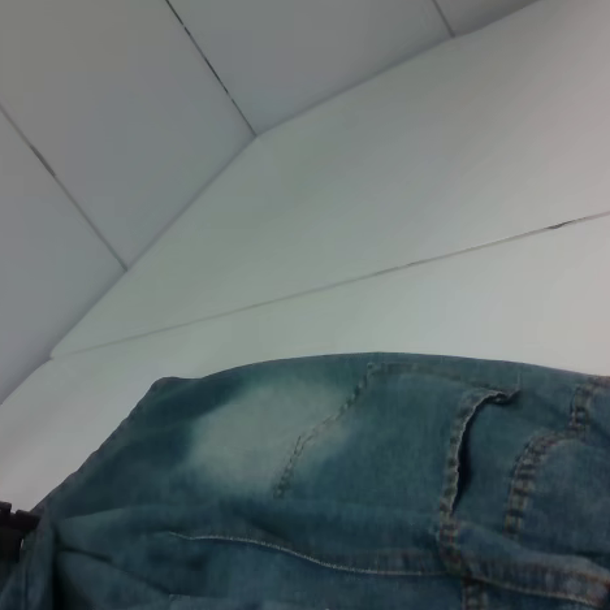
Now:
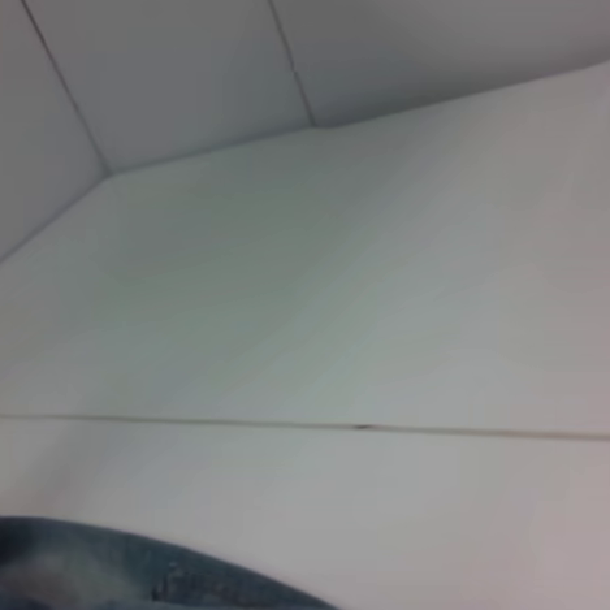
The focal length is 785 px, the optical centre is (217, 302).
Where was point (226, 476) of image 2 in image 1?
[416, 305]
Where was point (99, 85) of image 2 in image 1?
[238, 49]
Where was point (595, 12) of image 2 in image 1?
out of view
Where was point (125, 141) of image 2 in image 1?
[268, 98]
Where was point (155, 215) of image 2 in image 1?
[307, 152]
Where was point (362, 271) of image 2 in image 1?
[524, 128]
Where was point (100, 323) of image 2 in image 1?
[272, 240]
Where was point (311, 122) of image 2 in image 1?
[450, 35]
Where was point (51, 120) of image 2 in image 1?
[198, 91]
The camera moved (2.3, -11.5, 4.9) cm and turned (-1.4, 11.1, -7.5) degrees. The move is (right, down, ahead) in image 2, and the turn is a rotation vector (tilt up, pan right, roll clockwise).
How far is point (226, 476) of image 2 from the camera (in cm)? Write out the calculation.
Match in image 1: (416, 305)
Lens distortion: small
With the camera's turn undone = (416, 305) rotated by (1.4, -11.1, 7.5) degrees = (259, 301)
Disparity in y = 301 − 476 = -175 px
Pixels from centre = 301 − 302 = -1 px
Depth = (focal length × move down − pixels from centre × move ahead) / disparity = (785 × (-11.5) − (-1) × 4.9) / (-175) = (-9027.5 − (-4.9)) / (-175) = -9022.6 / (-175) = 51.6 cm
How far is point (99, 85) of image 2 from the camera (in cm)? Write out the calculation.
Match in image 1: (238, 49)
Lens distortion: small
With the camera's turn undone = (238, 49) rotated by (1.4, -11.1, 7.5) degrees = (120, 20)
Disparity in y = 20 − 85 = -65 px
Pixels from centre = 20 − 302 = -282 px
Depth = (focal length × move down − pixels from centre × move ahead) / disparity = (785 × (-11.5) − (-282) × 4.9) / (-65) = (-9027.5 − (-1381.8)) / (-65) = -7645.7 / (-65) = 117.6 cm
